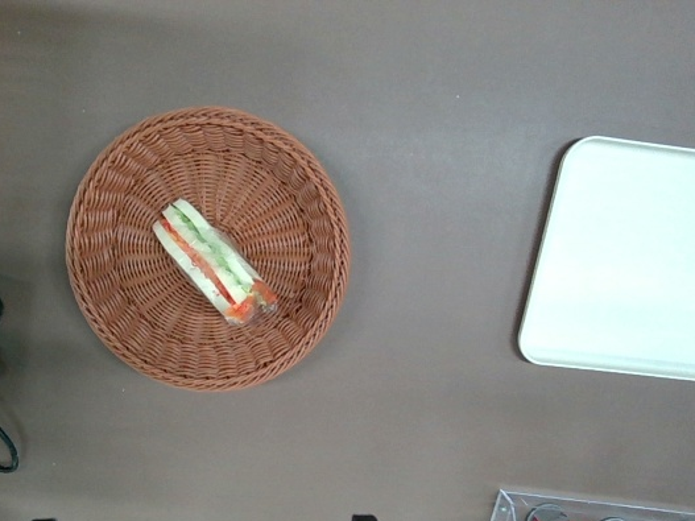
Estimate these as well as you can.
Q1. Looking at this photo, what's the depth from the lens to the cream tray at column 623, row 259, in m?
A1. 0.598 meters

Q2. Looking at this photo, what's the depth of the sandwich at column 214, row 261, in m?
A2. 0.499 meters

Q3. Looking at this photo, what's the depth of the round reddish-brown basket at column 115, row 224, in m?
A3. 0.555 meters

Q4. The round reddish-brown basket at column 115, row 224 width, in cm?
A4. 29.3 centimeters

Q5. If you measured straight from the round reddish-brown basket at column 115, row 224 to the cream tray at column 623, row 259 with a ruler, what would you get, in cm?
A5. 58.6 centimeters

